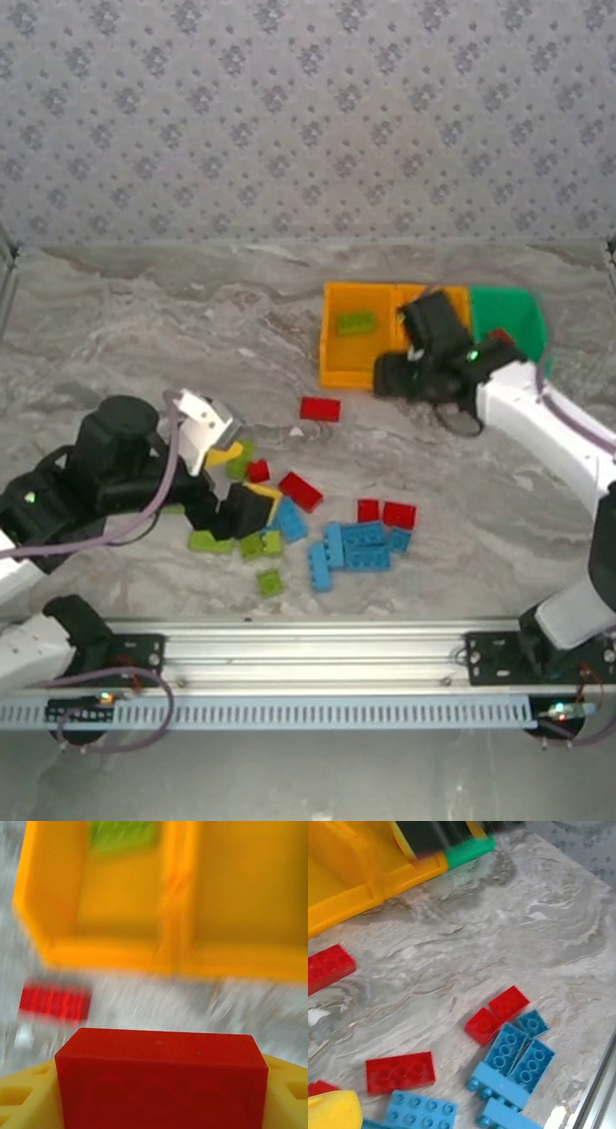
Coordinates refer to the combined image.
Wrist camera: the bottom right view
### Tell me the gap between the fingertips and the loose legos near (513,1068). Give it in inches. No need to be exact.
10 in.

